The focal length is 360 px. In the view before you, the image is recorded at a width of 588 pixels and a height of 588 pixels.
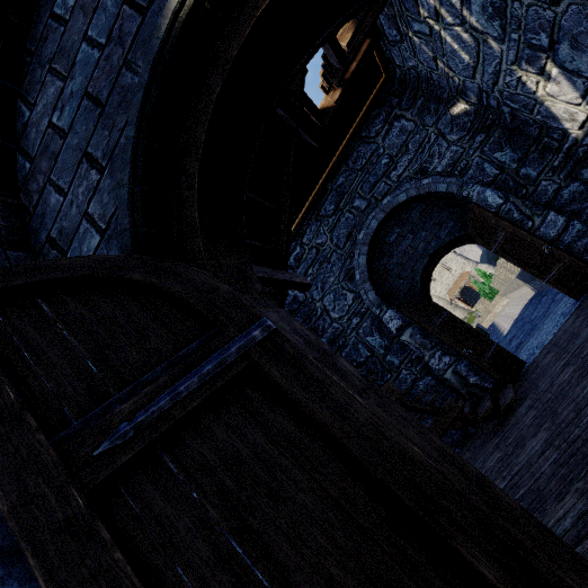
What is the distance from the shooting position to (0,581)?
2.84 ft

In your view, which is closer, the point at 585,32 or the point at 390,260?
the point at 585,32

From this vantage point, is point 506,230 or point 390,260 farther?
point 390,260

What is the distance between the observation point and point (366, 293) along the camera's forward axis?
26.6 ft

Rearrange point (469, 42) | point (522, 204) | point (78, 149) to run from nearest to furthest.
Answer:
point (78, 149) < point (469, 42) < point (522, 204)

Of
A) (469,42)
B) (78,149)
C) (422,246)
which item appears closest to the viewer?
(78,149)

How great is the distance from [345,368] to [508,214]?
6.77 meters

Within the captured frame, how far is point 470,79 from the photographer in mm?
6301

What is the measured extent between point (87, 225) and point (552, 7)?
5.44 m

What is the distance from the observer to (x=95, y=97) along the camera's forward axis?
6.04 ft

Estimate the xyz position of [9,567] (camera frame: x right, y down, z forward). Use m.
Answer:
(-0.65, 0.63, 0.90)

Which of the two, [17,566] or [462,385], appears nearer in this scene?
[17,566]

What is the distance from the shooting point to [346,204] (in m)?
8.52

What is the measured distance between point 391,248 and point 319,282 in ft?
6.24

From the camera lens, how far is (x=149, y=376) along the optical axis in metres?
1.13

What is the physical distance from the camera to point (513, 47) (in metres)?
4.92

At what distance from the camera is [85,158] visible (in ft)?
6.10

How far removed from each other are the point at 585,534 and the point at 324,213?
7573mm

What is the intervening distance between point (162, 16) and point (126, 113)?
456mm

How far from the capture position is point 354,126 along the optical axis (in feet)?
27.4

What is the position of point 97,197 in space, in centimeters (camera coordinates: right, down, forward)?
(-93, -46, 180)

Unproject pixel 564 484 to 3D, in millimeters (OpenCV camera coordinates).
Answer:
(2163, 1519, 2721)

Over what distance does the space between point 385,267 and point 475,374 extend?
9.98ft
